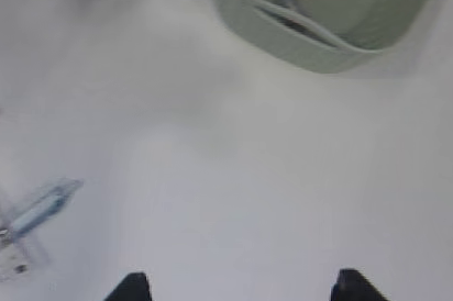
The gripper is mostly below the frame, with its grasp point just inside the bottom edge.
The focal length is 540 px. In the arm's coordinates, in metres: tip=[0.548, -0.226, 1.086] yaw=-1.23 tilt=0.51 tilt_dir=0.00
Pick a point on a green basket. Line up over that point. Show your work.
Green basket: pixel (357, 12)
Going straight down, the gripper lands at: (159, 228)
Error right in the picture ~ 0.173 m
Error up in the picture ~ 0.186 m
Picture right, in the arm's axes = (cos(yaw), sin(yaw)) = (cos(-1.23), sin(-1.23)) = (0.334, -0.942)
Picture up, in the arm's axes = (-sin(yaw), cos(yaw)) = (0.942, 0.334)
Move = error right * picture right + error up * picture up = 0.173 * (0.334, -0.942) + 0.186 * (0.942, 0.334) = (0.233, -0.101) m
Target = tip + move = (0.548, -0.226) + (0.233, -0.101) = (0.781, -0.327) m
Length of the move = sqrt(0.233**2 + (-0.101)**2) = 0.254 m
Lined up before moving (within 0.02 m)? 0.254 >= 0.02, so no
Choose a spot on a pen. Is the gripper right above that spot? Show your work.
Pen: pixel (52, 202)
Going straight down, the gripper lands at: (159, 228)
Error right in the picture ~ -0.077 m
Error up in the picture ~ 0.020 m
Picture right, in the arm's axes = (cos(yaw), sin(yaw)) = (cos(-1.23), sin(-1.23)) = (0.334, -0.942)
Picture up, in the arm's axes = (-sin(yaw), cos(yaw)) = (0.942, 0.334)
Move = error right * picture right + error up * picture up = -0.077 * (0.334, -0.942) + 0.020 * (0.942, 0.334) = (-0.007, 0.079) m
Target = tip + move = (0.548, -0.226) + (-0.007, 0.079) = (0.541, -0.147) m
Length of the move = sqrt((-0.007)**2 + 0.079**2) = 0.079 m
Lined up (within 0.02 m)? 0.079 >= 0.02, so no
